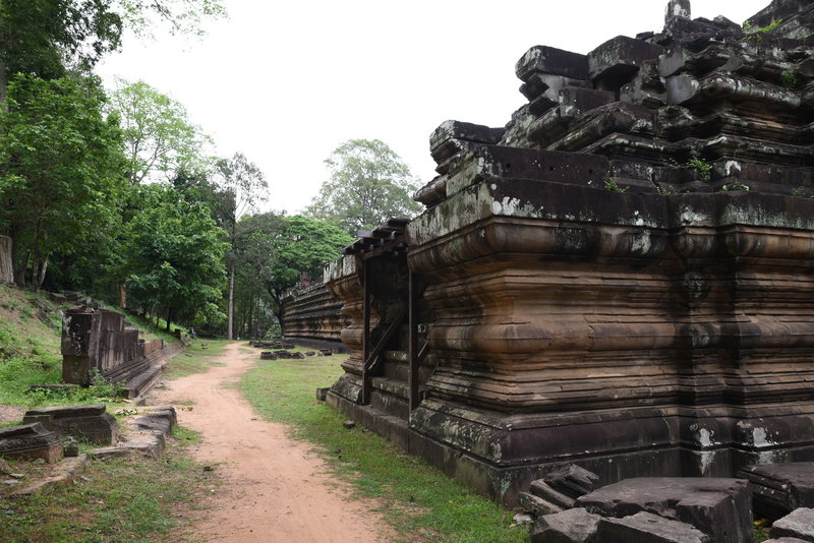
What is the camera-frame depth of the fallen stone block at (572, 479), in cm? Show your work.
Opposite edges: (551, 471), (593, 491)
Actual size parallel to the image plane ≈ 28.5 cm
Apparent size = √((593 - 551)² + (491 - 471)²) = 47 px
Focal length ≈ 550 px
Distance from the camera = focal length × actual size / apparent size = 550 × 28.5 / 47 = 333.5 cm
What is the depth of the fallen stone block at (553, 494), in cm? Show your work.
Opposite edges: (531, 482), (571, 507)
Actual size parallel to the image plane ≈ 29.1 cm
Apparent size = √((571 - 531)² + (507 - 482)²) = 47 px
Distance from the camera = focal length × actual size / apparent size = 550 × 29.1 / 47 = 340.5 cm
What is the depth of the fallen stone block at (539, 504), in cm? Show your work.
Opposite edges: (520, 493), (560, 511)
Actual size parallel to the image plane ≈ 27.3 cm
Apparent size = √((560 - 520)² + (511 - 493)²) = 44 px
Distance from the camera = focal length × actual size / apparent size = 550 × 27.3 / 44 = 341.2 cm
